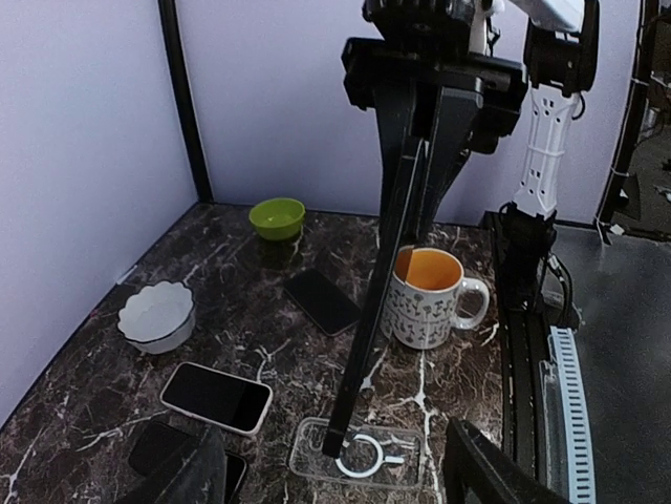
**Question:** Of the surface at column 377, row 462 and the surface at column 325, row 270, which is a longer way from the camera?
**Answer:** The surface at column 325, row 270, I'd say.

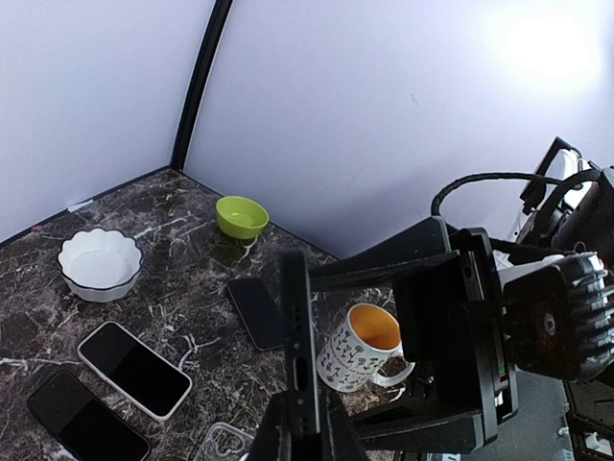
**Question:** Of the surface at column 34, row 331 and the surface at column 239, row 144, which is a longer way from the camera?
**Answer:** The surface at column 239, row 144, I'd say.

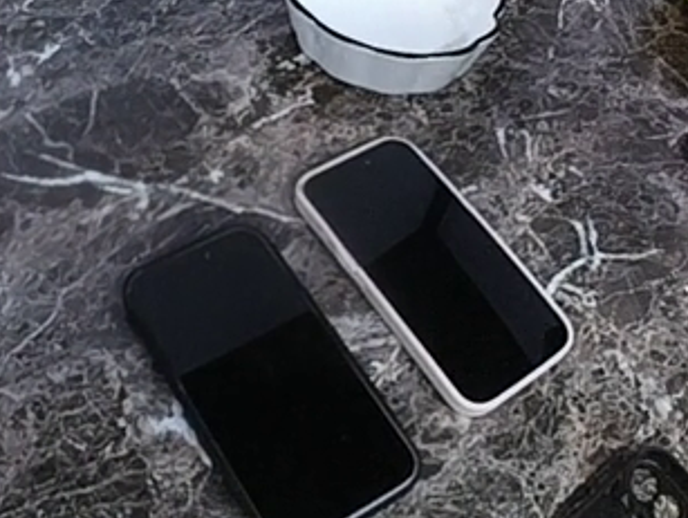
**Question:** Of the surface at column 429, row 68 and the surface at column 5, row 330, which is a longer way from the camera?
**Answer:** The surface at column 429, row 68, I'd say.

